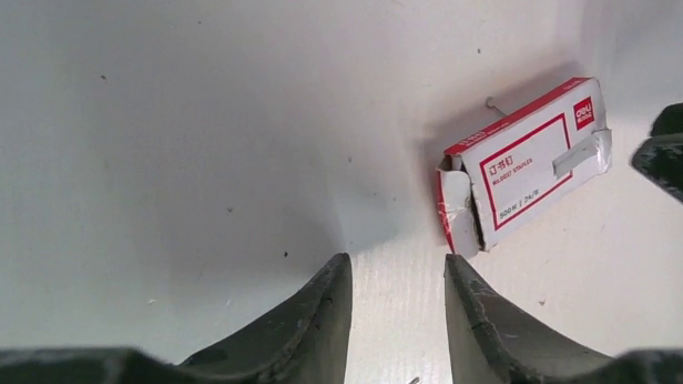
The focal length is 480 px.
From the lens, the box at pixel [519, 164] is about 6.7 in away.
In the left-right direction, the box is displaced from the claw by 1.7 in to the right.
